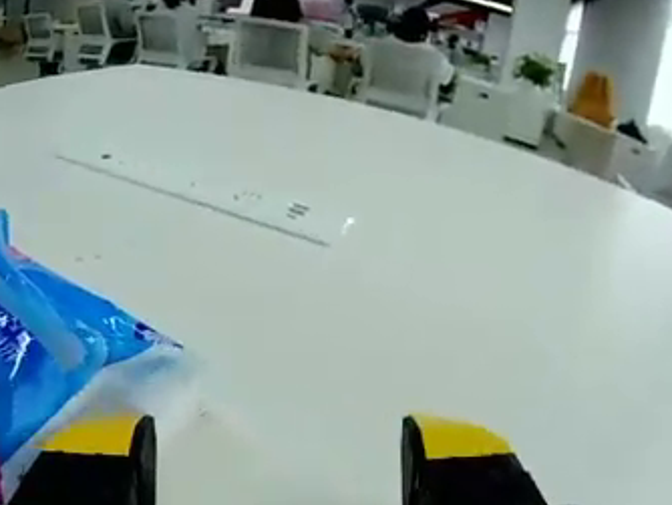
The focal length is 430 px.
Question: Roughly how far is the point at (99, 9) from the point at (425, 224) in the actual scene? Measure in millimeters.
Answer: 3376

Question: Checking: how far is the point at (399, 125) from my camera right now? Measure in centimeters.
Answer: 72.6

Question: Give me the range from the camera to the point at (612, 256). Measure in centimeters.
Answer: 40.0

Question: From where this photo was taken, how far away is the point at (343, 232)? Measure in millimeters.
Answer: 324

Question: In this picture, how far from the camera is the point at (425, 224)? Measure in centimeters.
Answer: 36.6

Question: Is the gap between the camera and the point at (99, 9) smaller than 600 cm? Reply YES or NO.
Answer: YES.

